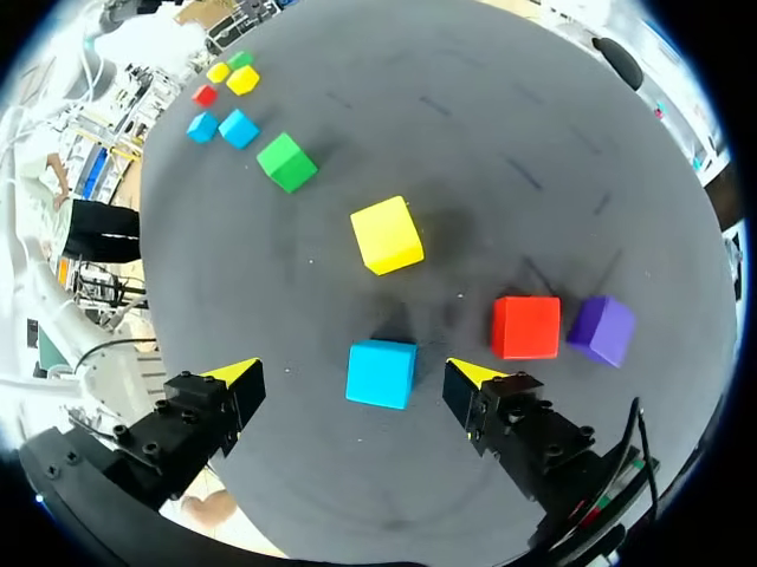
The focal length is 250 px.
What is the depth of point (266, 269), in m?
0.180
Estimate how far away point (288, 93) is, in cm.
21.7
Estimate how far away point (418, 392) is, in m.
0.134
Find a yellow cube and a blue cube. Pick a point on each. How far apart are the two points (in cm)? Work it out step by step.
Yellow cube: at (390, 245), depth ≈ 12.2 cm
Blue cube: at (382, 365), depth ≈ 11.3 cm
Difference across the image ≈ 5.8 cm
Depth difference = 12.2 − 11.3 = 0.9 cm
Total distance = √(difference across the image² + depth difference²) = √(5.8² + 0.9²) = 5.9 cm
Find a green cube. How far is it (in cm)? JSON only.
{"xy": [282, 160], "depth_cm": 15.6}
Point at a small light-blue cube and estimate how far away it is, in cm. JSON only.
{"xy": [238, 129], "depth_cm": 19.6}
